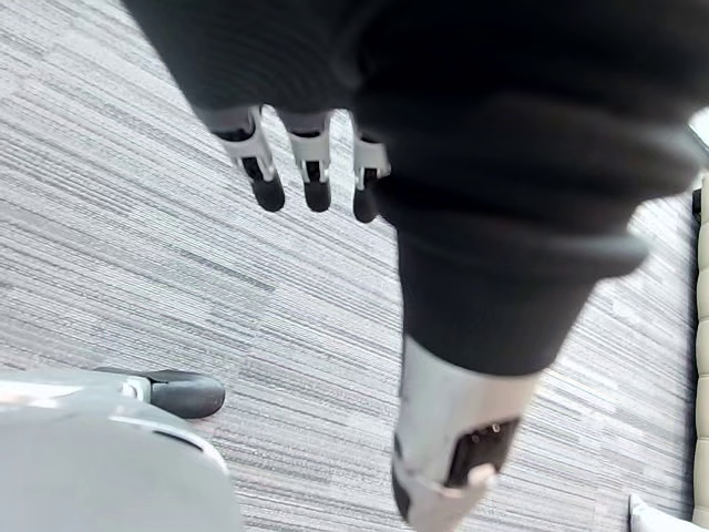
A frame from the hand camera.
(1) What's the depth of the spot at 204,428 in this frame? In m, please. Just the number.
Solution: 0.528
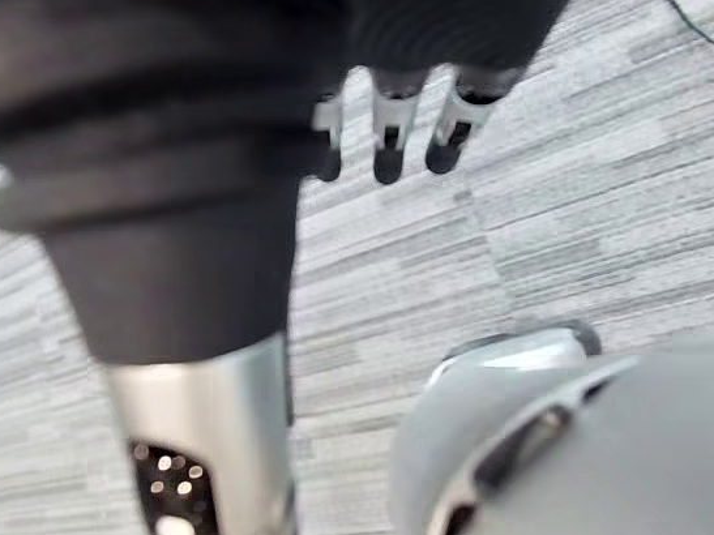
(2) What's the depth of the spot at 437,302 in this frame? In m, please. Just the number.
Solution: 0.638
